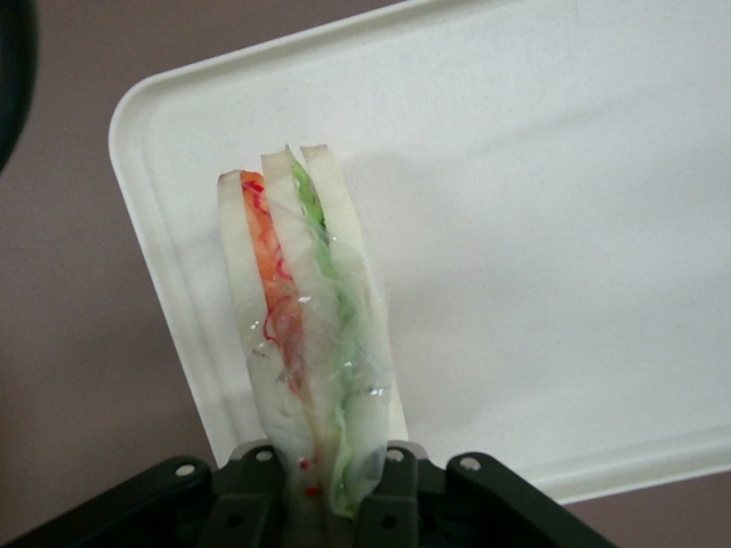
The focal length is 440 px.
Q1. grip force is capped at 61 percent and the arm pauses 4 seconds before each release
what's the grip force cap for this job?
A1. the grip force is capped at 61 percent.

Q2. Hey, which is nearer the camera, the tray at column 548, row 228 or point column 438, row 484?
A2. point column 438, row 484

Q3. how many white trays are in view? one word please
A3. one

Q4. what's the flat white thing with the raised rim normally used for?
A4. it's a tray, normally used for holding or carrying food and other items.

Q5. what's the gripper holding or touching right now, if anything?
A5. a sandwich in clear wrap

